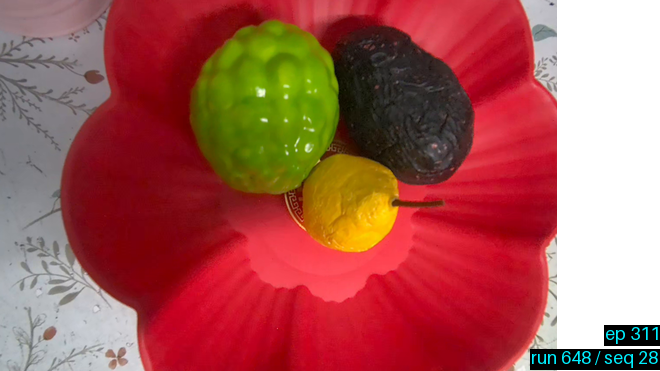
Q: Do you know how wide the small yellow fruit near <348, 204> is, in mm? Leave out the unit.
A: 50
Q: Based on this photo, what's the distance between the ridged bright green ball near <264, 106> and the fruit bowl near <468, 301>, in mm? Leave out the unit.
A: 162
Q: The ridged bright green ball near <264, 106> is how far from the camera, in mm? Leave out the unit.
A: 113
